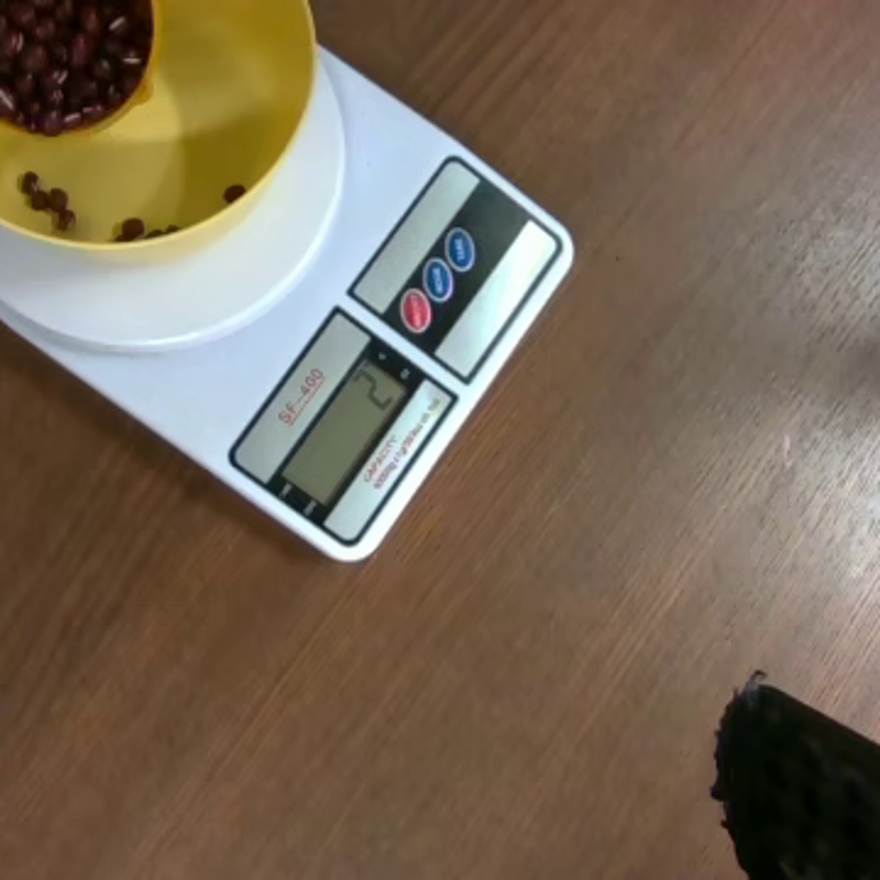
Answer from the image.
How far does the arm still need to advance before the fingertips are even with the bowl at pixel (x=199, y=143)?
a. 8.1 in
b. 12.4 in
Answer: a
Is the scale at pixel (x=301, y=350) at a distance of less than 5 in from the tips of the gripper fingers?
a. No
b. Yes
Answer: a
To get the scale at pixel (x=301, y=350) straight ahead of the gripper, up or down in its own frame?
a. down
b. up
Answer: a
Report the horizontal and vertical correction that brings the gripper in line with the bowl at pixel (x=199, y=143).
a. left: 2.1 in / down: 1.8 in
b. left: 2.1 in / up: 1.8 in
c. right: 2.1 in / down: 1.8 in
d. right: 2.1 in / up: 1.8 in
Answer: b
